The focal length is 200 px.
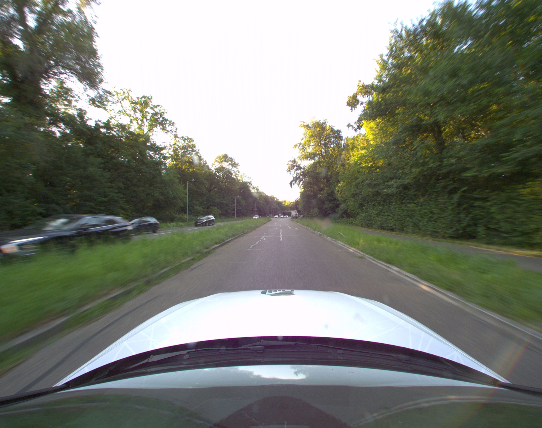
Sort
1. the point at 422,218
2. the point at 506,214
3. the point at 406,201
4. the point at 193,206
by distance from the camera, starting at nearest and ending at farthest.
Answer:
the point at 506,214, the point at 422,218, the point at 406,201, the point at 193,206

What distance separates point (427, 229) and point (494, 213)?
10.3 ft

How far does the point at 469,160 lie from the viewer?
8.58 m

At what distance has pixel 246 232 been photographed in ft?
55.7

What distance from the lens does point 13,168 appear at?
43.1ft

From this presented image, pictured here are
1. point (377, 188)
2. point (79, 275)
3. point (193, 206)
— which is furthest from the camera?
point (193, 206)

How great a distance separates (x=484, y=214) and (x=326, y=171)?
30363 millimetres

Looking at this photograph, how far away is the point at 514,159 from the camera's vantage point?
7.25 meters

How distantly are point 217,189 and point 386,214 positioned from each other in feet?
175

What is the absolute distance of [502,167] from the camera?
24.5 feet

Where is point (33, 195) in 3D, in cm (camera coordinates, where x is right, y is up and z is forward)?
(-2039, 145, 1711)

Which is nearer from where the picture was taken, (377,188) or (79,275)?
(79,275)

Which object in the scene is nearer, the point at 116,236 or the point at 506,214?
the point at 116,236

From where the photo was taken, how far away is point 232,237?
1314 cm

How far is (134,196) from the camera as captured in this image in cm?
2623

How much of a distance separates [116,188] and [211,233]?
1949 centimetres

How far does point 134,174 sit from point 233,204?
5219 cm

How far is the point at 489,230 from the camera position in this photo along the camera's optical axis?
8.85m

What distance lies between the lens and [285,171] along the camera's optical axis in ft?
140

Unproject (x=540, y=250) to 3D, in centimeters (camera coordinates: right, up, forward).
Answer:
(894, -126, 684)

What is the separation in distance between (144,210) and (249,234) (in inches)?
793

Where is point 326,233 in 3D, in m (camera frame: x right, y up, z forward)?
(3.51, -1.40, 13.82)

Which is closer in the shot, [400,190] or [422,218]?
[422,218]
